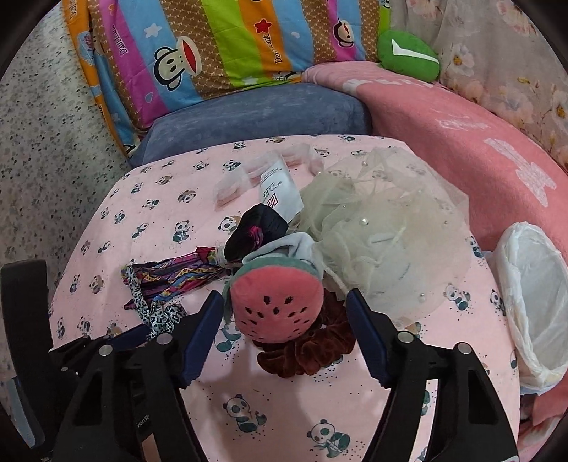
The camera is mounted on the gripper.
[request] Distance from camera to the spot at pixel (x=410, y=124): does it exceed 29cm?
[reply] Yes
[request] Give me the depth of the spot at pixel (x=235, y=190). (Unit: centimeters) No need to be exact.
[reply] 29cm
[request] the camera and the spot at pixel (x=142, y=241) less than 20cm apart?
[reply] No
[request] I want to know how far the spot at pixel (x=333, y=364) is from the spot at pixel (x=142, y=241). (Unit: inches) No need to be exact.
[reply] 11in
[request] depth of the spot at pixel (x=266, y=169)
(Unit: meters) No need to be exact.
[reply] 0.30m
